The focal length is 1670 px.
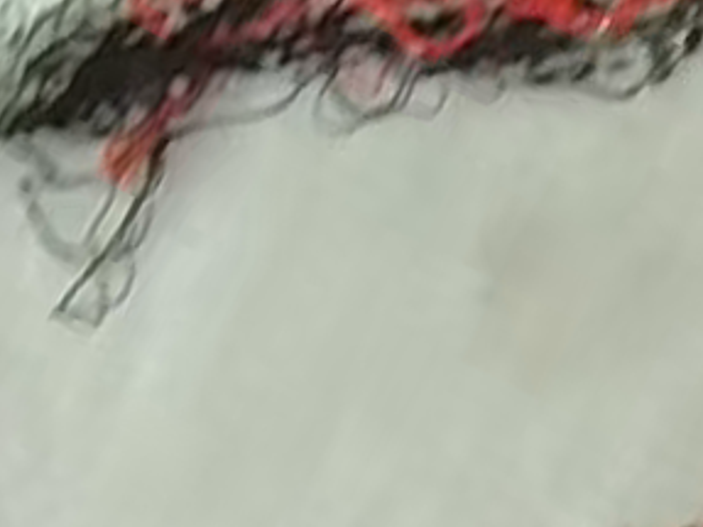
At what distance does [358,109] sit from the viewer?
1.471ft

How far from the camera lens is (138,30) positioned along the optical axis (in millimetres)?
459

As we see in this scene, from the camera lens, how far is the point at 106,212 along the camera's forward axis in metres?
0.46

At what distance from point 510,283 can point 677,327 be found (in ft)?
0.15

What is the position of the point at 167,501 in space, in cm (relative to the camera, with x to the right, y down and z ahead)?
(-4.6, 6.0, 44.5)

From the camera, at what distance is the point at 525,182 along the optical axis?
43.8cm

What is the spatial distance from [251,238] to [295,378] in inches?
1.54

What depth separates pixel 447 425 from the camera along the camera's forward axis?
0.44m

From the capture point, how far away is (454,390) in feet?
1.44

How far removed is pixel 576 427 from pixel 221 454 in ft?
0.30

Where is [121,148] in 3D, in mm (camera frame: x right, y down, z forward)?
(-60, -31, 454)

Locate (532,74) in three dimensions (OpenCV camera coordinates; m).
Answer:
(0.048, -0.050, 0.442)

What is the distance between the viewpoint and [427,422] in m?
0.44

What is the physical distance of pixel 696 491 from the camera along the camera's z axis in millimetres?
422

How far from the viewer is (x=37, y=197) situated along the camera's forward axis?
459 mm
